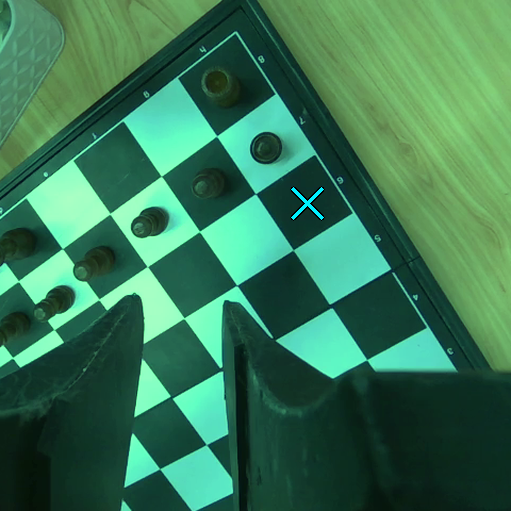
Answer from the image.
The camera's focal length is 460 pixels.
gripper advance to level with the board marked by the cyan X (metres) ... 0.087
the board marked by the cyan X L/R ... right
